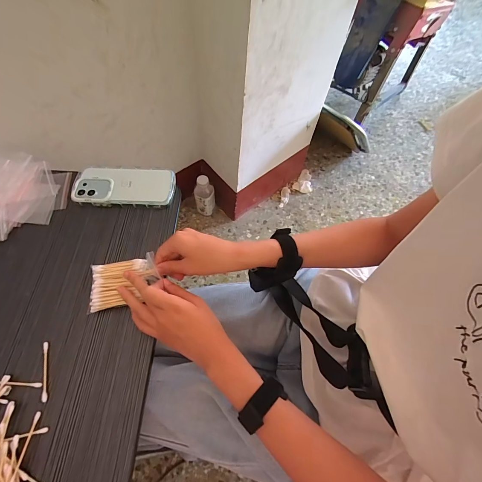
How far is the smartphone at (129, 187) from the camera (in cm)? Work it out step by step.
Edges: (72, 186), (175, 188)
Real span parallel to the image plane ≈ 18.0 cm
Apparent span = √((175 - 72)² + (188 - 186)²) = 103 px
Focal length ≈ 270 px
Distance = focal length × real span / apparent span = 270 × 18.0 / 103 = 47.2 cm
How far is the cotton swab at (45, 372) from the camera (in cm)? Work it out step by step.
Edges: (46, 341), (44, 403)
Real span parallel to the image plane ≈ 7.9 cm
Apparent span = √((46 - 44)² + (403 - 341)²) = 62 px
Distance = focal length × real span / apparent span = 270 × 7.9 / 62 = 34.4 cm
